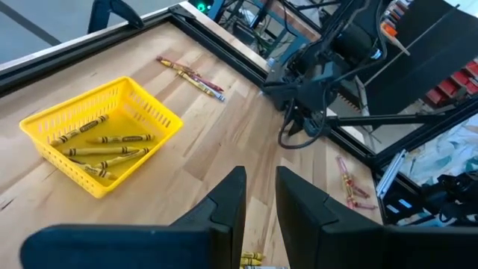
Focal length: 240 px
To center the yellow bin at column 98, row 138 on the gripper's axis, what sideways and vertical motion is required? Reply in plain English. You'd move 20.2 cm to the left and 5.7 cm down.
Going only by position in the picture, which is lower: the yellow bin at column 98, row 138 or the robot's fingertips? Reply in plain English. The robot's fingertips are lower in the picture.
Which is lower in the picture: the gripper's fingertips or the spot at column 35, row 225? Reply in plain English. The spot at column 35, row 225 is lower in the picture.
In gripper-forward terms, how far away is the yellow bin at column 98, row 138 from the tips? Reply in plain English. 20.5 cm forward.
